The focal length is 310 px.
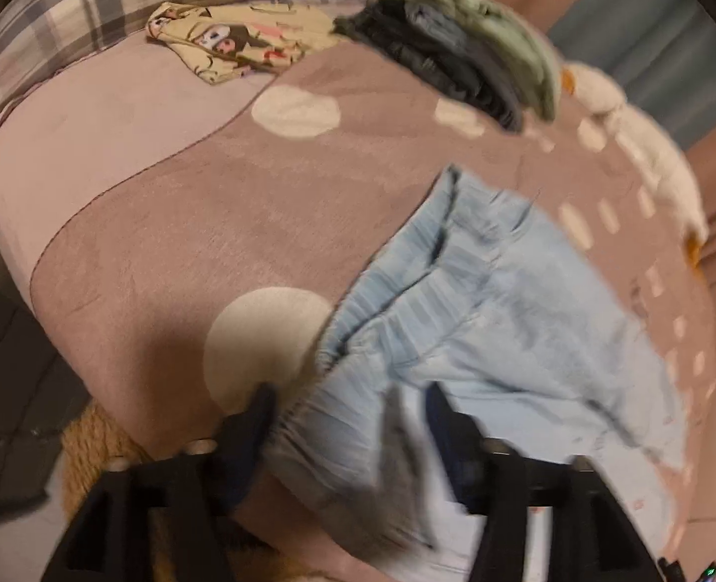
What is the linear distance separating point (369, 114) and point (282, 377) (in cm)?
21.8

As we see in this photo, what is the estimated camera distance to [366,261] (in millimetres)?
170

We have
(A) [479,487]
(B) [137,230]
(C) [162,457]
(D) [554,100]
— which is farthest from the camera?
(D) [554,100]

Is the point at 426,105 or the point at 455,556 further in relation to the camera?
the point at 426,105

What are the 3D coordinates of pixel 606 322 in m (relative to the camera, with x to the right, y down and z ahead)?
(0.241, 0.026, 0.224)

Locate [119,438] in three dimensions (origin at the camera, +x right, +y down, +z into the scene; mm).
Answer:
(-111, 66, 98)

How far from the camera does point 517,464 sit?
6.4 centimetres

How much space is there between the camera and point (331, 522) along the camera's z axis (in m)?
0.101

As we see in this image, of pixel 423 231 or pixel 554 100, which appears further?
pixel 554 100

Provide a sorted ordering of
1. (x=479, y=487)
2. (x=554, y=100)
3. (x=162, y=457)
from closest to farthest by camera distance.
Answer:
(x=479, y=487) → (x=162, y=457) → (x=554, y=100)

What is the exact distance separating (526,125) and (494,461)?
1.597 ft

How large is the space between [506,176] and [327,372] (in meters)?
0.267

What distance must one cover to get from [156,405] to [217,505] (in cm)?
7.5

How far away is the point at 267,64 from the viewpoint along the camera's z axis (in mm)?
209

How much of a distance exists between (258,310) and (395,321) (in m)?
0.064

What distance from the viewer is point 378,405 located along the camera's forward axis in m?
0.128

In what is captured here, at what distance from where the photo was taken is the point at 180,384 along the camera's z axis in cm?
11.5

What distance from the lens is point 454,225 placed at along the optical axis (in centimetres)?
17.9

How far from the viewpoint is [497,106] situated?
31.6cm

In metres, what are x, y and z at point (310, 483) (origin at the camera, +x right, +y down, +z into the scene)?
(-0.019, 0.076, 0.105)

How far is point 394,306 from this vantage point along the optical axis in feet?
0.474

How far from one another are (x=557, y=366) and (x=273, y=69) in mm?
323

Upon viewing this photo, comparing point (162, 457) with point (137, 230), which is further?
point (137, 230)
